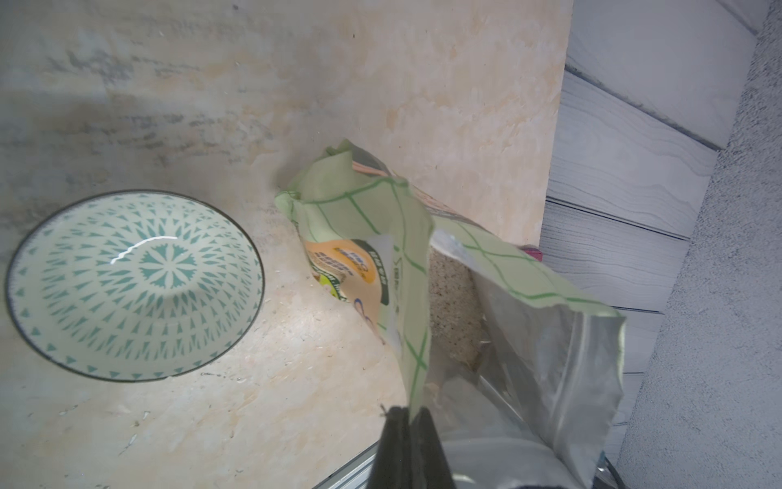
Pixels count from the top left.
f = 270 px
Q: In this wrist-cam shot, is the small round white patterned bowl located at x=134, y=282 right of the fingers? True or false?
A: False
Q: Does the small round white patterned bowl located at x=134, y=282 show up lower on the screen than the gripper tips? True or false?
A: False.
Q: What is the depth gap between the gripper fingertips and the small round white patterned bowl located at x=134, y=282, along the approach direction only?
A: Roughly 0.104 m.
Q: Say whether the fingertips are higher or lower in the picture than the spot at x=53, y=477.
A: Higher.
